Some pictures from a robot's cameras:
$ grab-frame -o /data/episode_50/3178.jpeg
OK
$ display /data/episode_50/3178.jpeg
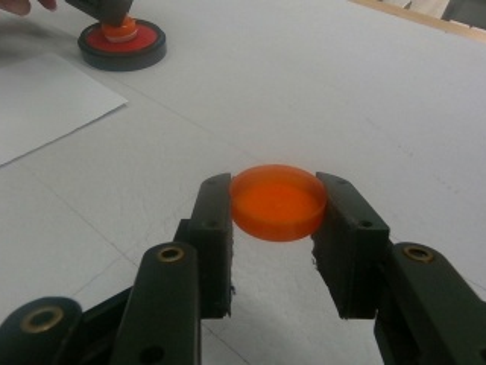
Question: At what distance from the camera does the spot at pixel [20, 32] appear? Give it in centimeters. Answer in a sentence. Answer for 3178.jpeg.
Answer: The range from the camera to the spot at pixel [20, 32] is 28.7 cm.

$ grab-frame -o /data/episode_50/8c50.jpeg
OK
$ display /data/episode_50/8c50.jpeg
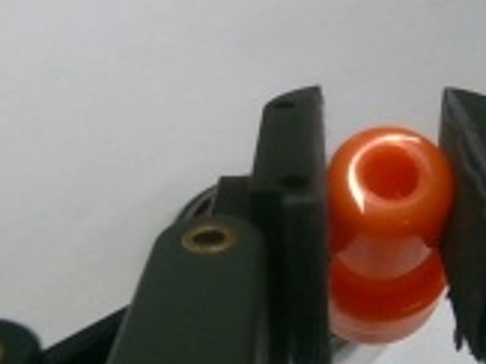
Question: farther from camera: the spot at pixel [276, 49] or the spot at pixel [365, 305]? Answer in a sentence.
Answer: Seen from the camera, of the spot at pixel [276, 49] and the spot at pixel [365, 305] the further one is the spot at pixel [276, 49].

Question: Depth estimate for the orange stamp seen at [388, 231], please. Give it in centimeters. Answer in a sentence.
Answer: The camera is separated from the orange stamp seen at [388, 231] by 9.7 cm.

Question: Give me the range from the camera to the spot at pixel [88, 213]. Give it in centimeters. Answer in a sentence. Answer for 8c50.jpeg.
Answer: The spot at pixel [88, 213] is at a depth of 22.4 cm.

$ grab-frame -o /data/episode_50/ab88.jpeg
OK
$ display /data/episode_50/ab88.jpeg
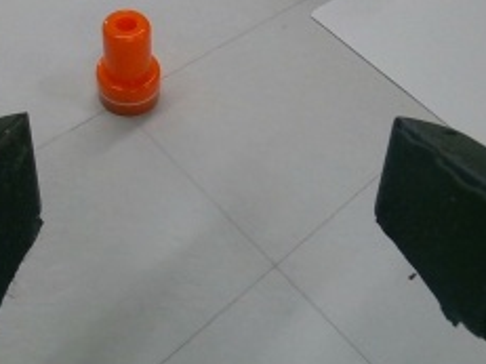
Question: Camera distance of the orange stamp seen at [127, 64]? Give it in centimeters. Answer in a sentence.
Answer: Seen from the camera, the orange stamp seen at [127, 64] lies at a depth of 16.6 cm.

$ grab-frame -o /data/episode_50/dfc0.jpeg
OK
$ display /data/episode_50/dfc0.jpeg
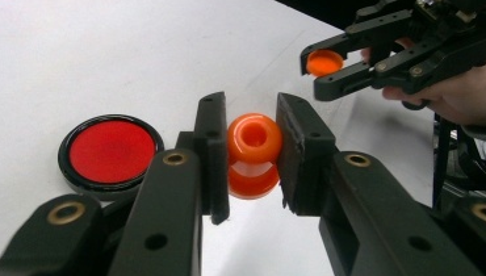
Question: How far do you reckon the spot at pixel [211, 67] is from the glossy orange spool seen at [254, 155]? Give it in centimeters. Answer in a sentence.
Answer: The direct distance between the spot at pixel [211, 67] and the glossy orange spool seen at [254, 155] works out to 22.9 cm.

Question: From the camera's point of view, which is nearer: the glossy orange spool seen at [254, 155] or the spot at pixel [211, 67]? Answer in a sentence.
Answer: Of the glossy orange spool seen at [254, 155] and the spot at pixel [211, 67], the camera is closer to the glossy orange spool seen at [254, 155].

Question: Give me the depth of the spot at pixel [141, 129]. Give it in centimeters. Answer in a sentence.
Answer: The camera is separated from the spot at pixel [141, 129] by 21.1 cm.

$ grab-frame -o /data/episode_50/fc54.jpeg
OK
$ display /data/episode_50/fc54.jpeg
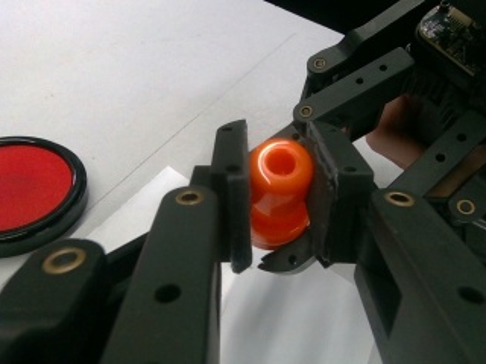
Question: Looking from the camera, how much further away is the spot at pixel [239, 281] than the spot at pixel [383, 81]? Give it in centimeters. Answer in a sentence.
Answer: The front-to-back separation from the spot at pixel [383, 81] back to the spot at pixel [239, 281] is 4.9 cm.

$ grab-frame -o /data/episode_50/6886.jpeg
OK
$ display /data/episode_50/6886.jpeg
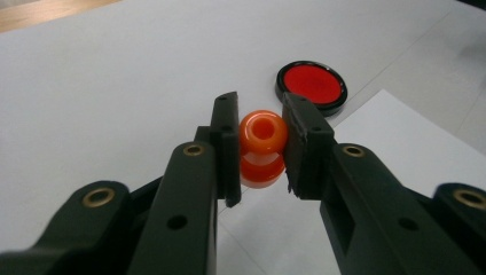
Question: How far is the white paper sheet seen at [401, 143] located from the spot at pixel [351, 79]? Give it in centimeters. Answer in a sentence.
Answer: The direct distance between the white paper sheet seen at [401, 143] and the spot at pixel [351, 79] works out to 8.6 cm.

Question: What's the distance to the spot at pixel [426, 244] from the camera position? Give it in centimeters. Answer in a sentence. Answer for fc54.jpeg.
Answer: The distance between the camera and the spot at pixel [426, 244] comes out to 5.7 cm.

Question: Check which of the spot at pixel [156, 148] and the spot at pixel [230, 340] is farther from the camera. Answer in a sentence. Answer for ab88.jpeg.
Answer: Given the spot at pixel [156, 148] and the spot at pixel [230, 340], the farther one from the lens is the spot at pixel [156, 148].

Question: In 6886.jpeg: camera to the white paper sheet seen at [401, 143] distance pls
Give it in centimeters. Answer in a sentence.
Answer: The white paper sheet seen at [401, 143] is at a depth of 21.7 cm.

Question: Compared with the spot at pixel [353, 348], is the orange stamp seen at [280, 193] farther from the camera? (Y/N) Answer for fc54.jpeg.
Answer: N

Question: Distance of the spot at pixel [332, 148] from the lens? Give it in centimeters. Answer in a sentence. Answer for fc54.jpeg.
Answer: Relative to the camera, the spot at pixel [332, 148] sits at a depth of 8.8 cm.

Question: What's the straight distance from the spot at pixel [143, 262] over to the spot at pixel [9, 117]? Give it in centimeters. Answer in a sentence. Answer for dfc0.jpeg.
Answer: Measured point to point, the spot at pixel [143, 262] and the spot at pixel [9, 117] are 22.3 cm apart.

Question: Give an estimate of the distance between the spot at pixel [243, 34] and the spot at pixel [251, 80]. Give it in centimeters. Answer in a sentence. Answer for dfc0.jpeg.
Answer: The estimated distance from the spot at pixel [251, 80] to the spot at pixel [243, 34] is 10.0 cm.

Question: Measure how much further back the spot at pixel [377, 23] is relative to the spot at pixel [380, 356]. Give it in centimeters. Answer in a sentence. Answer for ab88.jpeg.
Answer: The camera's distance to the spot at pixel [377, 23] is greater than its distance to the spot at pixel [380, 356] by 8.8 cm.

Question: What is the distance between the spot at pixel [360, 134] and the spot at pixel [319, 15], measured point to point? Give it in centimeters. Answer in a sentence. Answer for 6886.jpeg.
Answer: The spot at pixel [319, 15] lies at a distance from the spot at pixel [360, 134] of about 21.1 cm.

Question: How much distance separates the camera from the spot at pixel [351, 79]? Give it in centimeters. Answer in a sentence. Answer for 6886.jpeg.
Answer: The spot at pixel [351, 79] is at a depth of 26.5 cm.

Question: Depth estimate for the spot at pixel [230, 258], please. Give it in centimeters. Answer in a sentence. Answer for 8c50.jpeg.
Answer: The spot at pixel [230, 258] lies at roughly 7.3 cm from the camera.

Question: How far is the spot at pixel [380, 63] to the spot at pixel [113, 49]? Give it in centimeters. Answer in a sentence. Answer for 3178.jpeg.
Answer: Measured point to point, the spot at pixel [380, 63] and the spot at pixel [113, 49] are 22.6 cm apart.

